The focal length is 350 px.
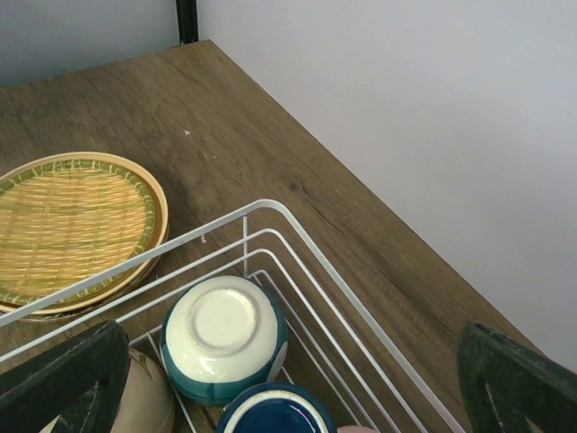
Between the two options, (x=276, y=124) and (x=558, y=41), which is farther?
(x=276, y=124)

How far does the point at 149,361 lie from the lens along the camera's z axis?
293 millimetres

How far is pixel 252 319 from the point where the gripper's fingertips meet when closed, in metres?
0.205

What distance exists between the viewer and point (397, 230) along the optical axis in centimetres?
47.1

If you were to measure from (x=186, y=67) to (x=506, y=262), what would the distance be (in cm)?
56.9

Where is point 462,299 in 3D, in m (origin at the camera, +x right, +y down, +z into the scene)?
(0.214, 0.101, 0.423)

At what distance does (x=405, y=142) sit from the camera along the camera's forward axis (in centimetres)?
42.1

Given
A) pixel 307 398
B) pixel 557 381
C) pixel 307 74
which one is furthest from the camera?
pixel 307 74

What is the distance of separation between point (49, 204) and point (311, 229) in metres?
0.304

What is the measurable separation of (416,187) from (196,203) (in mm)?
278

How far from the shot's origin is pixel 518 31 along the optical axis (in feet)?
0.925

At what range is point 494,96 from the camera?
0.318m

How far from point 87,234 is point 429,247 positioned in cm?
41.1

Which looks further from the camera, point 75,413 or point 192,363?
point 192,363

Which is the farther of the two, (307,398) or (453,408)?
(453,408)

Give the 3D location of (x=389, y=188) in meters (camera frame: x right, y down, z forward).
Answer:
(0.139, -0.038, 0.475)

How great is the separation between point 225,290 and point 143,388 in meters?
0.095

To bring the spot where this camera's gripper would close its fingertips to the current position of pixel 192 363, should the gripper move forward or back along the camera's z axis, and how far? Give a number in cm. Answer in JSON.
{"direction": "forward", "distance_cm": 17.7}

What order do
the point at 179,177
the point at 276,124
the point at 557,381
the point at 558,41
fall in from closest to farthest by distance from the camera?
the point at 557,381
the point at 558,41
the point at 179,177
the point at 276,124

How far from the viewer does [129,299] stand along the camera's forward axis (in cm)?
36.5

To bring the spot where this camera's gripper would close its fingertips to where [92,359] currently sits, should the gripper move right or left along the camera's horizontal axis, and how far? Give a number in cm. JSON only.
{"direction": "left", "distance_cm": 4.5}

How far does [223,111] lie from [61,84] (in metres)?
0.251

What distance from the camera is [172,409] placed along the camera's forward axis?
0.973 ft

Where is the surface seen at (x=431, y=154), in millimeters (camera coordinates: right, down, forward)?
(165, -70, 400)

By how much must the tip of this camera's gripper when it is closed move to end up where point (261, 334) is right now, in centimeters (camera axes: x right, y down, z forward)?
(-2.3, 6.2, 19.3)

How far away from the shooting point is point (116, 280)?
33.4 centimetres

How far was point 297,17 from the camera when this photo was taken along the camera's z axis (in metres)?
0.469
